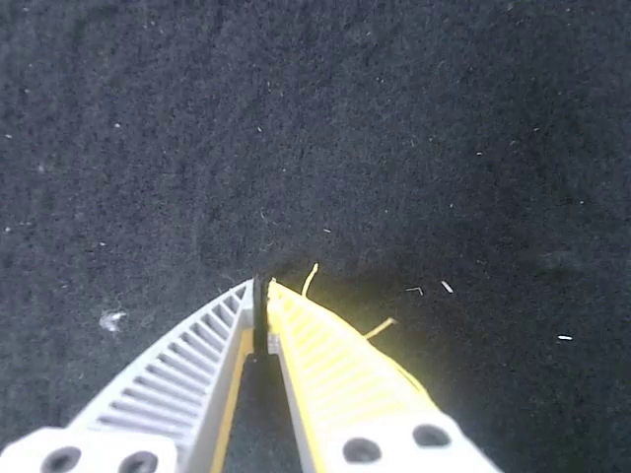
- 3D distance between the spot at pixel column 260, row 82 and the spot at pixel column 442, row 331: 9.2cm
- 3D distance between the spot at pixel column 563, row 432 and the spot at pixel column 77, row 118: 17.1cm
- 3D distance between the spot at pixel column 503, row 87 and the spot at pixel column 168, row 108: 10.2cm
- camera range to the spot at pixel column 442, row 331: 13.5cm
